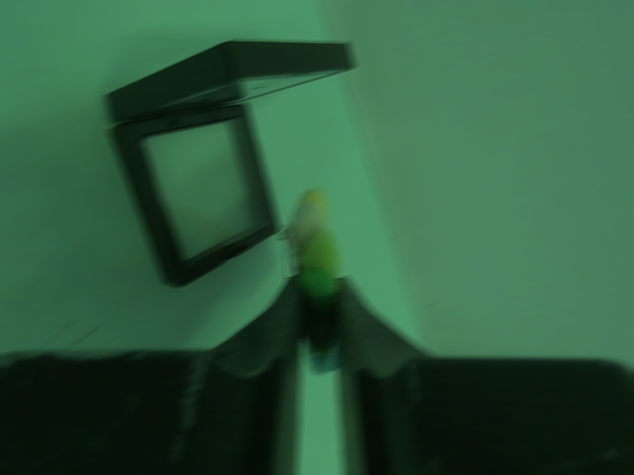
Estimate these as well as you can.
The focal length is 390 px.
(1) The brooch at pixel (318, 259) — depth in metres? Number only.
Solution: 0.128
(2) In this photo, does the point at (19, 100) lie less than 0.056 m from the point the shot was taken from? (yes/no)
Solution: no
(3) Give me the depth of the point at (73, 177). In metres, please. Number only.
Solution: 0.137
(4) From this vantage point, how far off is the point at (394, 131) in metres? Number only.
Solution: 0.310
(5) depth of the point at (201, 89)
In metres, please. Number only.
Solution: 0.114
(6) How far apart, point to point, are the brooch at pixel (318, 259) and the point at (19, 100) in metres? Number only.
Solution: 0.110
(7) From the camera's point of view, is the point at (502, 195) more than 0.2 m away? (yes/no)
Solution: yes
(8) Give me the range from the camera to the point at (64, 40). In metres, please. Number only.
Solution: 0.136
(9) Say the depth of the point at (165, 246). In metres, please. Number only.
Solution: 0.156
